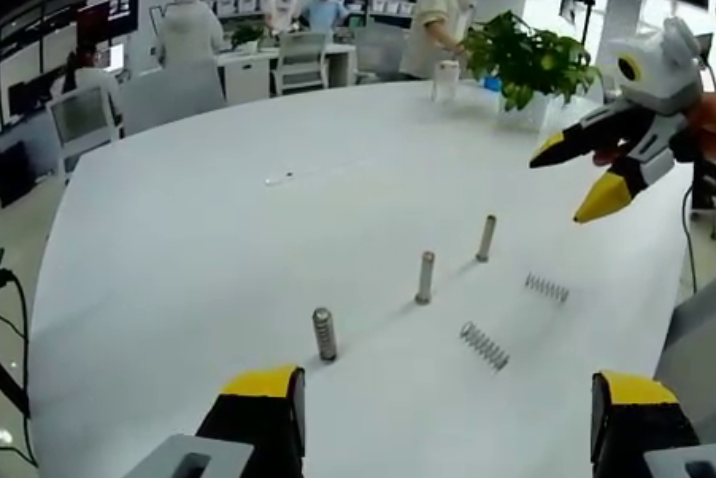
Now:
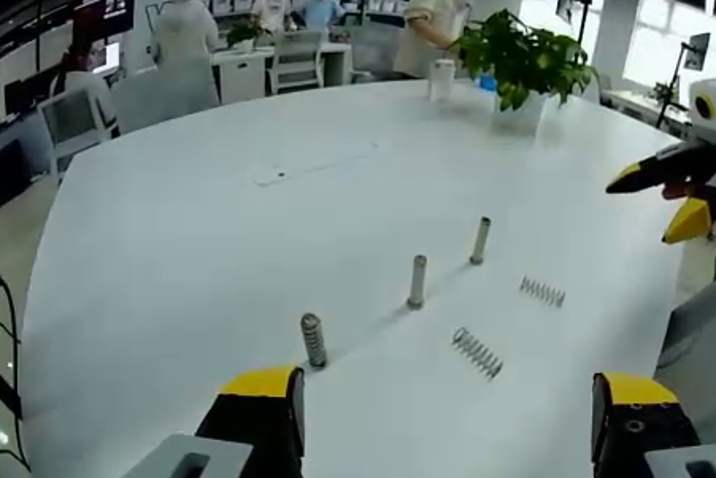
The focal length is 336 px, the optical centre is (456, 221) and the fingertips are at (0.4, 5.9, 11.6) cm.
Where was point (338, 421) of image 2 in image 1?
[347, 414]
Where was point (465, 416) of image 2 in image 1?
[472, 409]
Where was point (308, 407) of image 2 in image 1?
[311, 406]
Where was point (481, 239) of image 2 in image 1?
[487, 236]
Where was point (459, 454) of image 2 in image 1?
[466, 447]
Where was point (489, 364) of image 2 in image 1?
[495, 357]
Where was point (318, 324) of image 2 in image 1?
[329, 318]
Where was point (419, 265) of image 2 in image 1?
[428, 262]
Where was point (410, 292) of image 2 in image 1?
[418, 288]
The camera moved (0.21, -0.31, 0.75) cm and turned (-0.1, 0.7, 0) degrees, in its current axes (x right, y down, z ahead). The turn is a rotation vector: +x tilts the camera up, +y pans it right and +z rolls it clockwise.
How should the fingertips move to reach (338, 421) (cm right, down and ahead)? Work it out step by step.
Match in image 1: (347, 414)
Lens distortion: too large to triangulate
Depth ≈ 20.8 cm
Right of the camera ≈ -8.7 cm
Down from the camera ≈ 14.9 cm
Offset = (right, down, depth) − fingertips = (-8.7, 14.9, 20.8) − (0.4, 5.9, 11.6) = (-9.1, 9.0, 9.2) cm
Would closing now pinch that exact spot? no
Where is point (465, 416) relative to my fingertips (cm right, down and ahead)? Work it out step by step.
Match in image 1: (472, 409)
Lens distortion: too large to triangulate
Depth ≈ 23.0 cm
Right of the camera ≈ 0.8 cm
Down from the camera ≈ 15.2 cm
Offset = (right, down, depth) − fingertips = (0.8, 15.2, 23.0) − (0.4, 5.9, 11.6) = (0.4, 9.3, 11.4) cm
Would closing now pinch that exact spot? no
